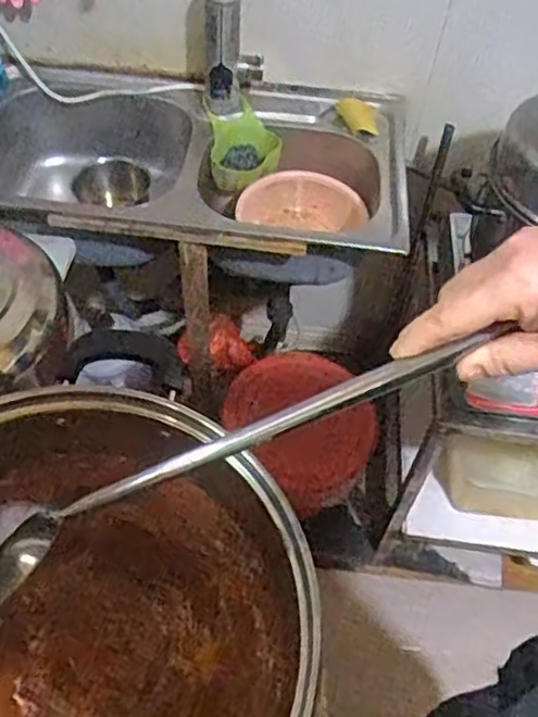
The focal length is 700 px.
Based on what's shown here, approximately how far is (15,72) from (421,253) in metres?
0.822

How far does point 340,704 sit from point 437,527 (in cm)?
37.8

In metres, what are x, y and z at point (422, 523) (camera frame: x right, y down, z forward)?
(0.312, 0.332, 1.457)

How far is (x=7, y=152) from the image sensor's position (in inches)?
49.39

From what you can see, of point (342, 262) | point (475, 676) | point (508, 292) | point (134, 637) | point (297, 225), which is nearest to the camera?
point (508, 292)

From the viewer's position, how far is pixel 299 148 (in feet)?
3.935

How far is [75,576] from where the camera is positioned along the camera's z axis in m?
0.634

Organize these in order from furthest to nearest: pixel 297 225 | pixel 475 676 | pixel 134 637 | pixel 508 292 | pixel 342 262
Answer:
pixel 475 676 > pixel 297 225 > pixel 342 262 > pixel 134 637 > pixel 508 292

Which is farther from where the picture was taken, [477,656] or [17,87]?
[477,656]

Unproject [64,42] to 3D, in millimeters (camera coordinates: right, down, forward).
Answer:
(-354, -547, 1171)

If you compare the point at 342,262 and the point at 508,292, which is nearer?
the point at 508,292

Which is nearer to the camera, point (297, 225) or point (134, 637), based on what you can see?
point (134, 637)

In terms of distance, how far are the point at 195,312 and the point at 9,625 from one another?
63.8 centimetres

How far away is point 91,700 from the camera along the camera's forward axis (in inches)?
23.22

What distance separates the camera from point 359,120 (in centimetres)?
121.0

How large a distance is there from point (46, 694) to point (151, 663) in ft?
0.277

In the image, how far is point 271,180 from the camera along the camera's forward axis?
1203mm

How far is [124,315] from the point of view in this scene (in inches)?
58.00

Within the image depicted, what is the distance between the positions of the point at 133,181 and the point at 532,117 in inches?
26.37

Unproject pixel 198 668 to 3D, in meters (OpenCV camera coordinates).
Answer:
(-0.057, 0.250, 0.593)

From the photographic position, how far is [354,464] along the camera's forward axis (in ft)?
5.034

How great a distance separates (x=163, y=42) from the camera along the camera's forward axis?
1175 millimetres

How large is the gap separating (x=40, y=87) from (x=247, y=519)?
0.934m
